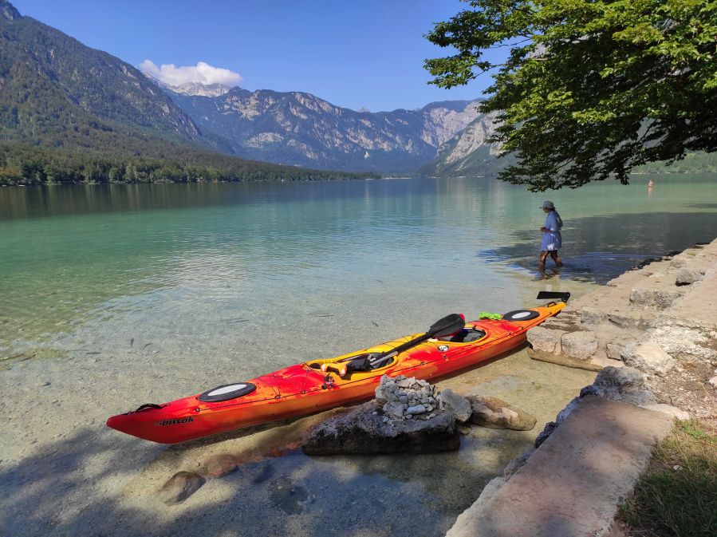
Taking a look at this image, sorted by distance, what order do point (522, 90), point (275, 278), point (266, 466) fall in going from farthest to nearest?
1. point (275, 278)
2. point (522, 90)
3. point (266, 466)

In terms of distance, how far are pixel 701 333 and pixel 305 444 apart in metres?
5.62

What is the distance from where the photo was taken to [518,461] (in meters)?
4.55

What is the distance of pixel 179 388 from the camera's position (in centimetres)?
825

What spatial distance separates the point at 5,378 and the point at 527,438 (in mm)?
10101

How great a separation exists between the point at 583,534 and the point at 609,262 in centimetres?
1840

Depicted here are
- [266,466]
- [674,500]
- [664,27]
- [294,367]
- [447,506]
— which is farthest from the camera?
[664,27]

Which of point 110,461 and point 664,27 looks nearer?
point 110,461

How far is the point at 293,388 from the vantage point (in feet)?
22.8

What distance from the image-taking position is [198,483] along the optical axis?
5645mm

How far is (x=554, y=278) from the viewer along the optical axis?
1595cm

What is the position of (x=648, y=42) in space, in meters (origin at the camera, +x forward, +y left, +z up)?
(8.88, -6.09, 4.74)

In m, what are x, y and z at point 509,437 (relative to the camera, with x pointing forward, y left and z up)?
(6.30, -2.25, -2.52)

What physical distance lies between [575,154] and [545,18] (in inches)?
204

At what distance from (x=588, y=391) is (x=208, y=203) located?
2659 inches

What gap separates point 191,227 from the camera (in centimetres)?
3662

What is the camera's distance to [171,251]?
24.3 meters

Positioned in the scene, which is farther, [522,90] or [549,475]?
[522,90]

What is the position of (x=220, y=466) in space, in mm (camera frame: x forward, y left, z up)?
(6023, 1965, -2817)

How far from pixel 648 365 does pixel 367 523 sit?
378cm

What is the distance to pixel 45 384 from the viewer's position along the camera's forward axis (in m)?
8.45

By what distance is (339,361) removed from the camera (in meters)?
7.88

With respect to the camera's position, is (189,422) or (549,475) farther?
(189,422)
